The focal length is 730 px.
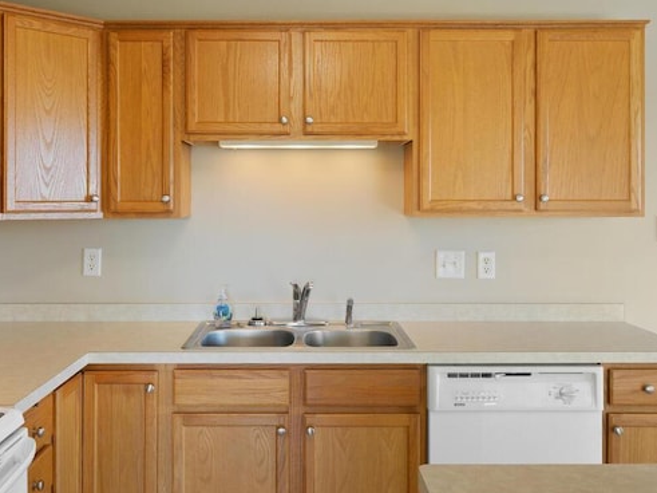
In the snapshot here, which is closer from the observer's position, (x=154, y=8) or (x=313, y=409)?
(x=313, y=409)

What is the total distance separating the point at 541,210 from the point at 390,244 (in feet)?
2.13

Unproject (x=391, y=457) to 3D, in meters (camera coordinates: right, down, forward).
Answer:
(0.22, 0.73, 2.54)

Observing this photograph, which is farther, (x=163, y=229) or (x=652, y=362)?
(x=163, y=229)

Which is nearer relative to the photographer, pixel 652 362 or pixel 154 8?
pixel 652 362

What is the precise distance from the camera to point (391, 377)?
253 centimetres

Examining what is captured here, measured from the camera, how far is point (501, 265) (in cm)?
318

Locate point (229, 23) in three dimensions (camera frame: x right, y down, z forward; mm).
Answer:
(-379, -851, 2820)

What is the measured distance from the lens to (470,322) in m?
3.12

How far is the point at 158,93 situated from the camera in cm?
282

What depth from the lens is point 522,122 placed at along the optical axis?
9.36 ft

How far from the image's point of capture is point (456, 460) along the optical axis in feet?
8.21

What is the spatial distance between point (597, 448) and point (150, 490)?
61.1 inches

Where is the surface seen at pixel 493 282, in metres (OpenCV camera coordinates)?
(0.71, 0.15, 3.18)

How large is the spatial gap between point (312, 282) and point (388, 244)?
1.21ft

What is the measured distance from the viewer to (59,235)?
3.13 meters

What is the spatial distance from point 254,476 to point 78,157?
136 cm

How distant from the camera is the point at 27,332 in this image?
284 centimetres

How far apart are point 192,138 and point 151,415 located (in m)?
1.06

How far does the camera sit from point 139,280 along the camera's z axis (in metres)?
3.14

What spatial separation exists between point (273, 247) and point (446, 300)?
782 mm
